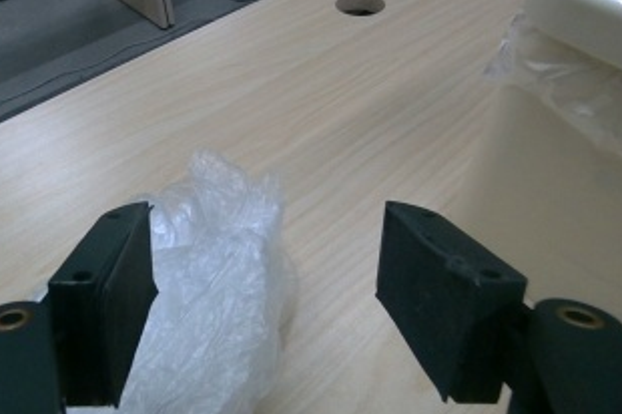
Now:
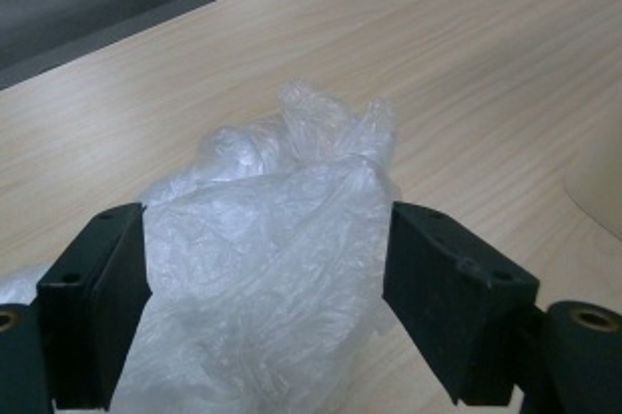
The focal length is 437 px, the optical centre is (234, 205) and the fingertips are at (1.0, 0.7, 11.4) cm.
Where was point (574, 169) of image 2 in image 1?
[456, 208]
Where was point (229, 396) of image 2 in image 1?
out of view
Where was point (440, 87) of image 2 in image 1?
[347, 133]
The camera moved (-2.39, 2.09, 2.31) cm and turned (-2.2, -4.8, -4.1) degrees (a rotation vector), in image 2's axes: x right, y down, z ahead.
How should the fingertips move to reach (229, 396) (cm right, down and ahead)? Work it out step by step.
Same point in image 1: out of view, so can't triangulate
Depth ≈ 16.4 cm
Right of the camera = (x − centre x) × depth ÷ focal length = (229 − 234) × 16.4 ÷ 437 = -0.2 cm
Down from the camera = (y − centre y) × depth ÷ focal length = (396 − 205) × 16.4 ÷ 437 = 7.2 cm
From the fingertips = (right, down, depth) − fingertips = (-0.2, 7.2, 16.4) − (1.0, 0.7, 11.4) = (-1.2, 6.5, 5.0) cm
Between the fingers? no
